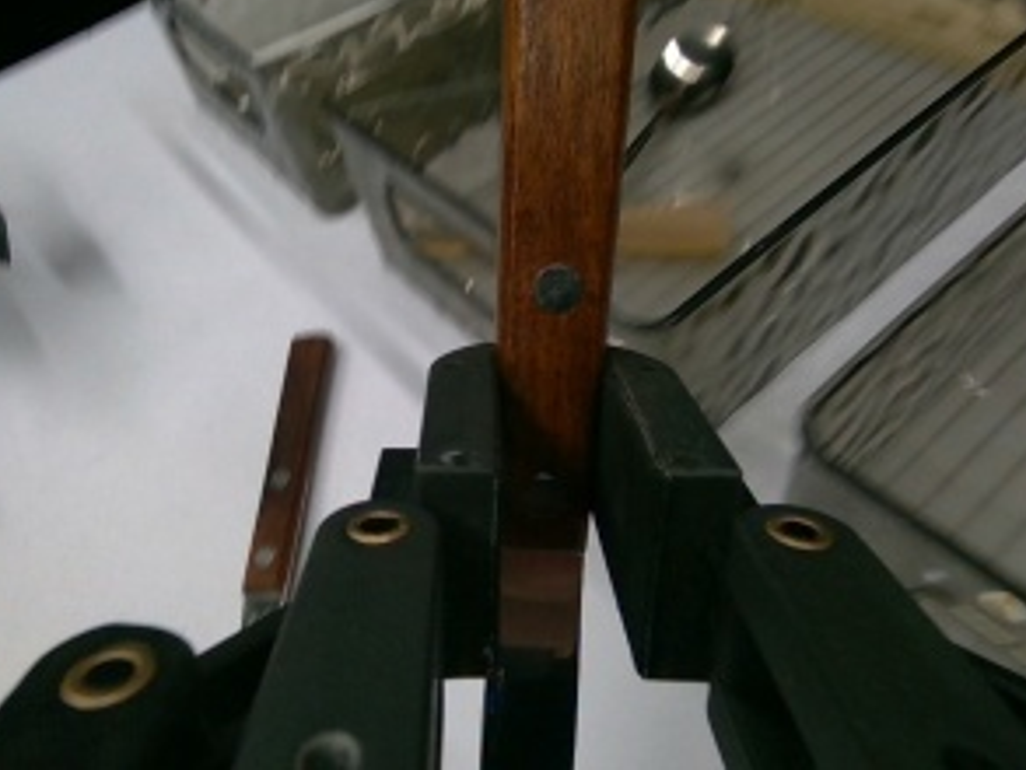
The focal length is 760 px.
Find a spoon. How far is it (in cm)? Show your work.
Location: (698, 57)
Edges: (648, 77), (695, 109)
Apparent size = √((695 - 648)² + (109 - 77)²) = 57 px
True size ≈ 2.5 cm
Distance from the camera = focal length × true size / apparent size = 760 × 2.5 / 57 = 33.3 cm
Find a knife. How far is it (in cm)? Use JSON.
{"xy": [313, 348], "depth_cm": 27.7}
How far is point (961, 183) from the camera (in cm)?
25.6
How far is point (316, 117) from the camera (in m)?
0.30
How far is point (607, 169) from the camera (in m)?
0.08
